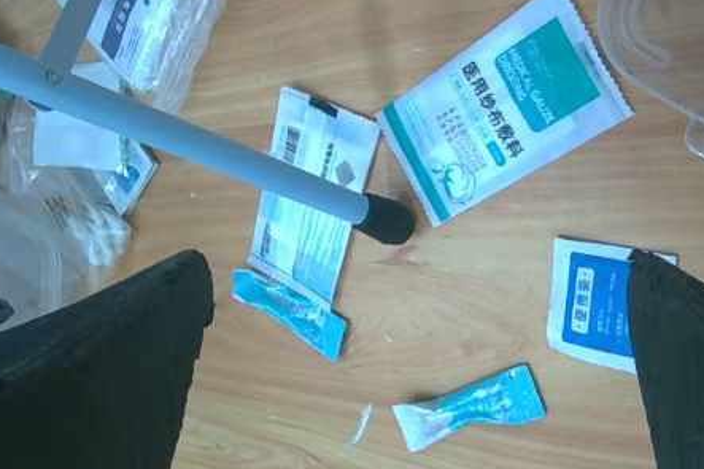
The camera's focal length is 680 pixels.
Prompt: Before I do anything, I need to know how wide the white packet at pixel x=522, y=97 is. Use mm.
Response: Around 58 mm

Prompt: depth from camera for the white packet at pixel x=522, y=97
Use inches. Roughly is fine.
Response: Around 11 in

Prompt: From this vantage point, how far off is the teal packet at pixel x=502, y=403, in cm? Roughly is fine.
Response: Around 30 cm

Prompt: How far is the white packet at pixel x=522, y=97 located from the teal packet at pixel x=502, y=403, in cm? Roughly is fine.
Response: Around 14 cm

